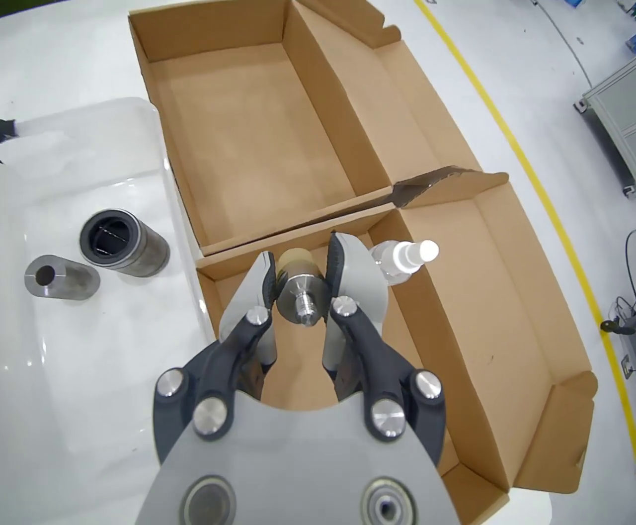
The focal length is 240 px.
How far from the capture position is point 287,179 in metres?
0.314

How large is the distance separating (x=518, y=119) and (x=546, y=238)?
0.875m

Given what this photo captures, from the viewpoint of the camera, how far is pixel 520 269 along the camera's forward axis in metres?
0.352

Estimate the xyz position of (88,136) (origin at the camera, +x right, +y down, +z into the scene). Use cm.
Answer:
(-20.6, -10.9, 20.9)

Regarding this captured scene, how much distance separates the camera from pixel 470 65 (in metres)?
1.531

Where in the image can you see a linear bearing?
(121, 245)

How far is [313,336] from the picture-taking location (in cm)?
27.5

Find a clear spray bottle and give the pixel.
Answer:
(404, 256)

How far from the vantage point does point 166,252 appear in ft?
0.856

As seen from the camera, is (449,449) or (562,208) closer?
(449,449)

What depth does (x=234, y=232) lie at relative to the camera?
0.936ft

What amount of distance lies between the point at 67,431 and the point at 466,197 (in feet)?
1.832

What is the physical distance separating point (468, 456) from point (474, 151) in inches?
59.81

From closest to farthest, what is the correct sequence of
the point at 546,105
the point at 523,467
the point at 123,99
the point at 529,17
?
the point at 123,99 → the point at 523,467 → the point at 546,105 → the point at 529,17

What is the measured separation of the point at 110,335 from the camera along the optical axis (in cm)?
24.1

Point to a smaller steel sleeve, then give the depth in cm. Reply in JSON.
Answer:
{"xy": [60, 281], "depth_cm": 19.8}

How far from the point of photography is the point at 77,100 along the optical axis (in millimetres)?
290

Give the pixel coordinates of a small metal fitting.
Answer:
(297, 294)

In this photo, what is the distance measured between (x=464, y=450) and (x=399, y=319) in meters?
0.168

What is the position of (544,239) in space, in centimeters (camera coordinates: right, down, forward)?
(136.1, -7.7, 128.1)

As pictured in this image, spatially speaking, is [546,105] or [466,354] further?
[546,105]
